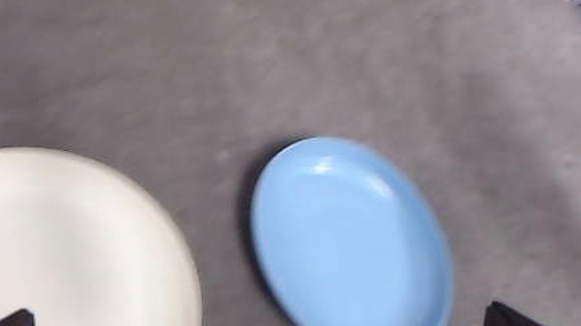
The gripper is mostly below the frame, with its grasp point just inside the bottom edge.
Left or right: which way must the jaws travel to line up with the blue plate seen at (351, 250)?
Right.
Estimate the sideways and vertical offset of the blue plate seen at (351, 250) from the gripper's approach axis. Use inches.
3.0 inches to the right, then 6.8 inches down.
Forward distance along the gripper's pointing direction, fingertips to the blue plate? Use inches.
About 14.4 inches.
